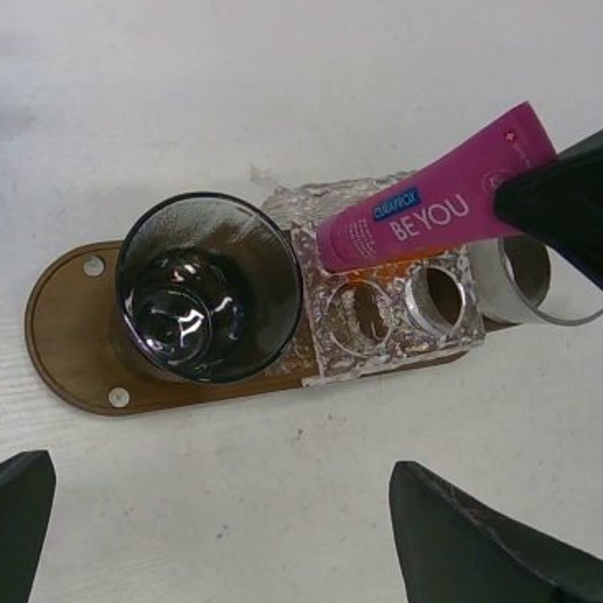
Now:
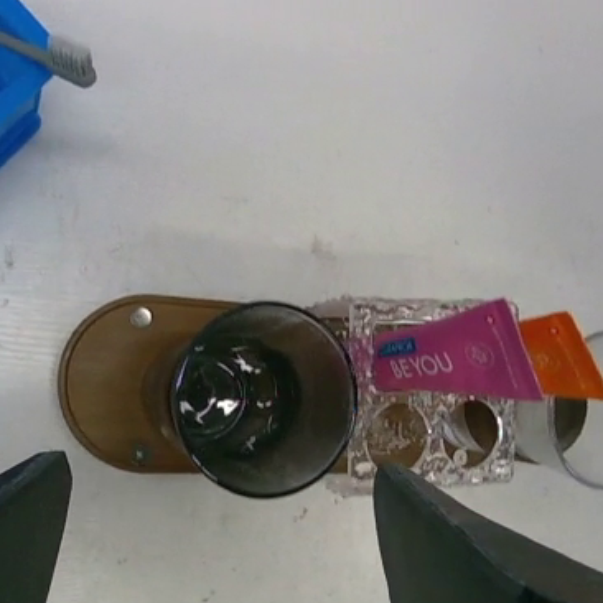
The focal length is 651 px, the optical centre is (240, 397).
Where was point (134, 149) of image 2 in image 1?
[57, 115]
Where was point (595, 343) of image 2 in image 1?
hidden
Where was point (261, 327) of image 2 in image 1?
[194, 229]
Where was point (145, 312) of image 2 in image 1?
[97, 260]
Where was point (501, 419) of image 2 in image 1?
[461, 283]
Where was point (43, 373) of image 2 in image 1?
[13, 340]
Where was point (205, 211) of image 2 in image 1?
[138, 161]
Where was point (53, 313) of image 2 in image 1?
[11, 284]
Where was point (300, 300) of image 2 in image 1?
hidden
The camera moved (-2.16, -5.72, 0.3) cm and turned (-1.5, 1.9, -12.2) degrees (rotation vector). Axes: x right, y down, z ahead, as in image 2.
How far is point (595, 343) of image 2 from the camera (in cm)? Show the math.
Match in image 1: hidden, so can't triangulate
Depth ≈ 33.7 cm
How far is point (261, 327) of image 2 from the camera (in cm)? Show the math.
Match in image 1: (194, 229)
Lens distortion: small
Corrected for the turn = (194, 229) rotated by (1.5, -1.9, 12.2) degrees = (211, 202)
Parallax in y = 202 − 327 = -125 px
Pixels from centre = 202 − 397 = -195 px
Depth = (focal length × move down − pixels from centre × move ahead) ÷ parallax = (651 × (-5.72) − (-195) × 0.3) ÷ (-125) = (-3723.72 − (-58.5)) ÷ (-125) = -3665.22 ÷ (-125) = 29.3 cm
